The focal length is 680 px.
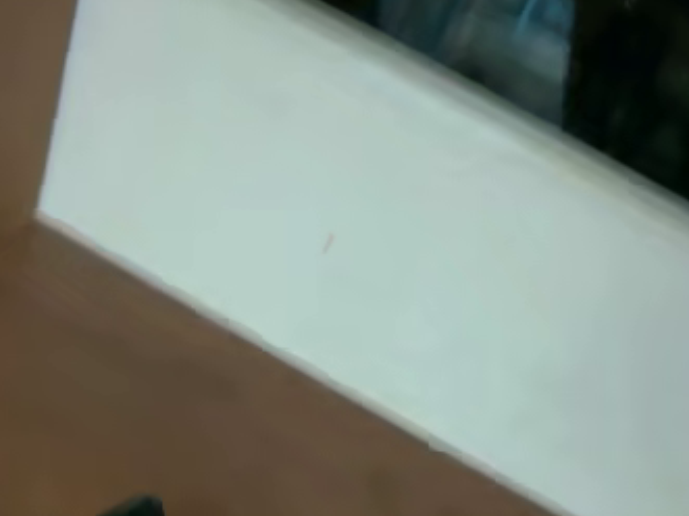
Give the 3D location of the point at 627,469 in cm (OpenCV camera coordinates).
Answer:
(31.7, 23.7, 71.3)

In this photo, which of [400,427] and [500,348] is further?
[400,427]

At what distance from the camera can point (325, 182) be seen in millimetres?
727

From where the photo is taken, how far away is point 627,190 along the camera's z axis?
623 millimetres

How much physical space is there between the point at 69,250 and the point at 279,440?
1.183ft

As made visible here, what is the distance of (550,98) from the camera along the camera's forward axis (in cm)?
64.2

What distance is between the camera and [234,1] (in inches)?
27.48

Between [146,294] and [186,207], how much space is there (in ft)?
0.40

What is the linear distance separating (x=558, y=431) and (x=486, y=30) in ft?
1.43

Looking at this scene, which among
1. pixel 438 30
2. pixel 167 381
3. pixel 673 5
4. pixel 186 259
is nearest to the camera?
pixel 673 5

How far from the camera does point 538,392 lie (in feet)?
2.36

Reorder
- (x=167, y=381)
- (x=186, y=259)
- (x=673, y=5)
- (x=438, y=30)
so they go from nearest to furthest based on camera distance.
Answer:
(x=673, y=5) → (x=438, y=30) → (x=167, y=381) → (x=186, y=259)

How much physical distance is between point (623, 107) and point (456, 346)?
0.992 feet

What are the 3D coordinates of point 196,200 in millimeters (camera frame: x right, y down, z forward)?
(-164, -63, 796)

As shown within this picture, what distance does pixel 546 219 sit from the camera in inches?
25.74

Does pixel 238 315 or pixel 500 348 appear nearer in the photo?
pixel 500 348

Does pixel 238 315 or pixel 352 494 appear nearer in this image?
pixel 352 494

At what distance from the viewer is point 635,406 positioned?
0.68 m

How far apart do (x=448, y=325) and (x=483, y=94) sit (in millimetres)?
246

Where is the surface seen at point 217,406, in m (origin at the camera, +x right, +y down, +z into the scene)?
(-0.131, 0.157, 0.725)

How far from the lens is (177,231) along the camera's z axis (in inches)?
32.34

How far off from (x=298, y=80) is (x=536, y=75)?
0.773 feet

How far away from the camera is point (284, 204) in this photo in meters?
0.76
